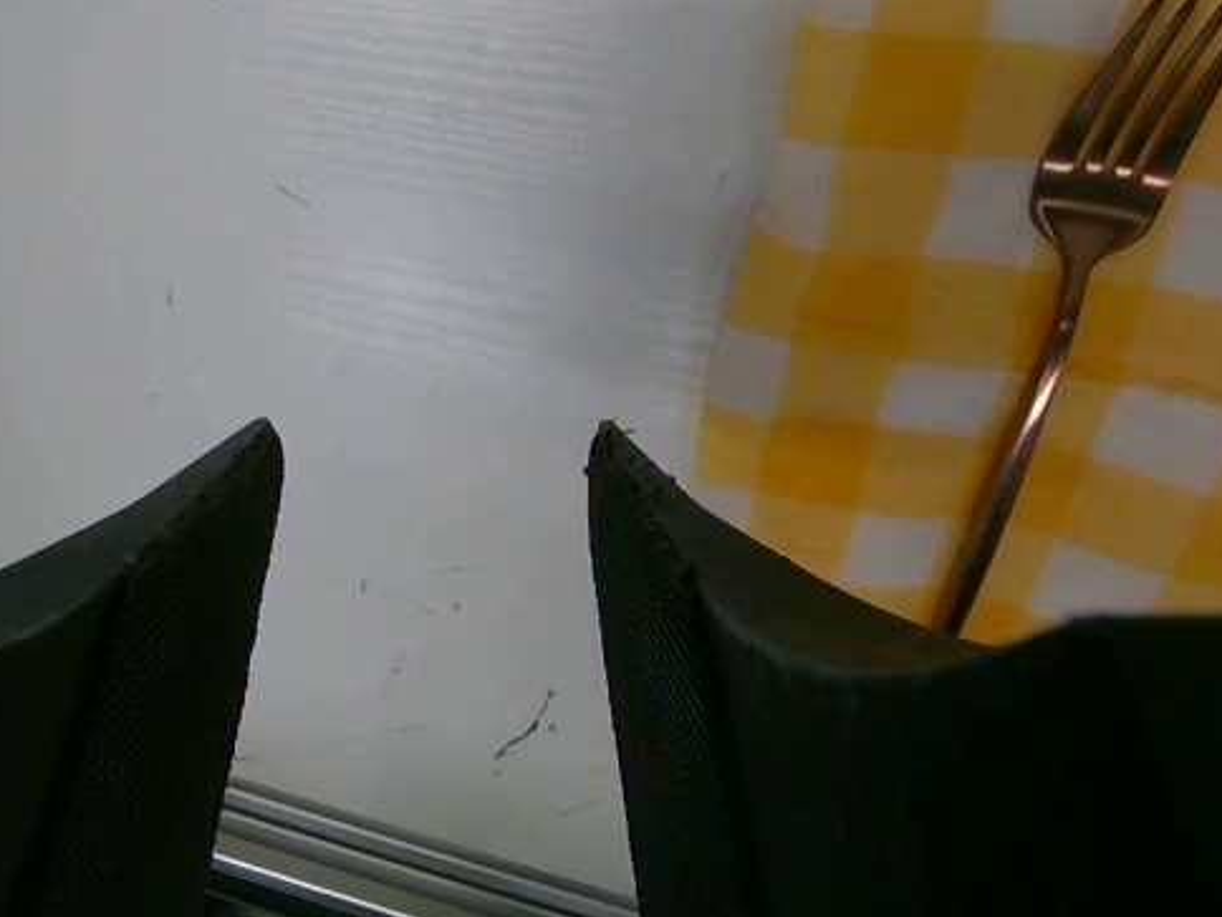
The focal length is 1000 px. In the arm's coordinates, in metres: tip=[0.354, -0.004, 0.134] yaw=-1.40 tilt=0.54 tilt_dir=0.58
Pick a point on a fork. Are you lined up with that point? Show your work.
Fork: at (1089, 253)
Going straight down, the gripper lands at: (557, 216)
Error right in the picture ≈ 0.124 m
Error up in the picture ≈ 0.002 m
Picture right, in the arm's axes = (cos(yaw), sin(yaw)) = (cos(-1.40), sin(-1.40)) = (0.170, -0.985)
Picture up, in the arm's axes = (-sin(yaw), cos(yaw)) = (0.985, 0.170)
Move = error right · picture right + error up · picture up = 0.124 · (0.170, -0.985) + 0.002 · (0.985, 0.170) = (0.023, -0.122) m
New position = tip + move = (0.354, -0.004) + (0.023, -0.122) = (0.377, -0.126) m
Distance to move = √(0.023² + (-0.122)²) = 0.124 m
Lined up (within 0.02 m)? 0.124 ≥ 0.02, so no
